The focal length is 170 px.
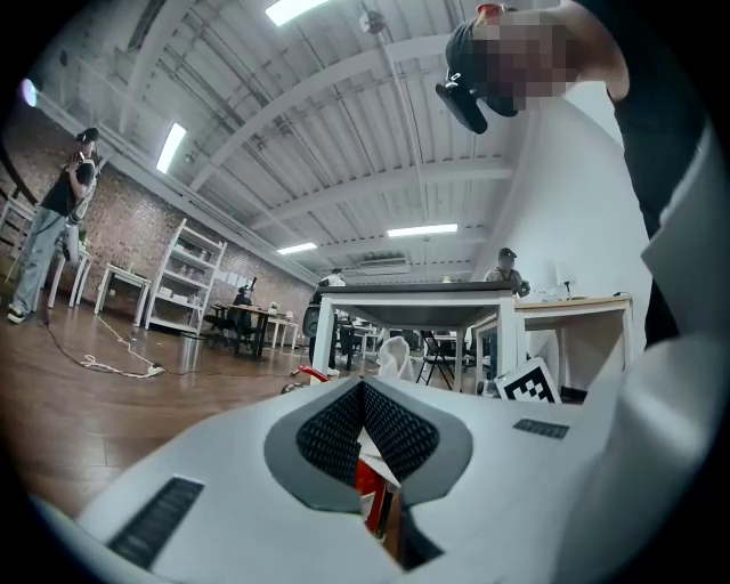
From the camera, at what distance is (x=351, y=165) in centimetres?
225.5

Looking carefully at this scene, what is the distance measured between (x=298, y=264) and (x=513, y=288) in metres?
5.353

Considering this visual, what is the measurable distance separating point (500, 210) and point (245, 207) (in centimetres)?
499.9

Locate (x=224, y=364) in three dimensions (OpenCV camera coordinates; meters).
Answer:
(-1.530, 0.830, 1.507)

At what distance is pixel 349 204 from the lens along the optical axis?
308.9cm

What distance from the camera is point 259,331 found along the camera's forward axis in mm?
2341

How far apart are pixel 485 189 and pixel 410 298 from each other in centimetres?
295.6

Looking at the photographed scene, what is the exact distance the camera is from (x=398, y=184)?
2.220 metres

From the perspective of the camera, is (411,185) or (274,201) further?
(274,201)

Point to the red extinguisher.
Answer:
(371,484)

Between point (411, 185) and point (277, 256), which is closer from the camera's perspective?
point (411, 185)

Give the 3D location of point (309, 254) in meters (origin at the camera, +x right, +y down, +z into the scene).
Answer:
(-1.539, -0.999, 4.804)

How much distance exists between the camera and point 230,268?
11.342 feet

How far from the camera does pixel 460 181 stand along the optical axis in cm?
224.1

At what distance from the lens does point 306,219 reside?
358.7cm

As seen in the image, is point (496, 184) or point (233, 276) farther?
point (233, 276)

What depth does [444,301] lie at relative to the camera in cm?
57.1

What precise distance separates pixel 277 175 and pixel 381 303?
3053 mm
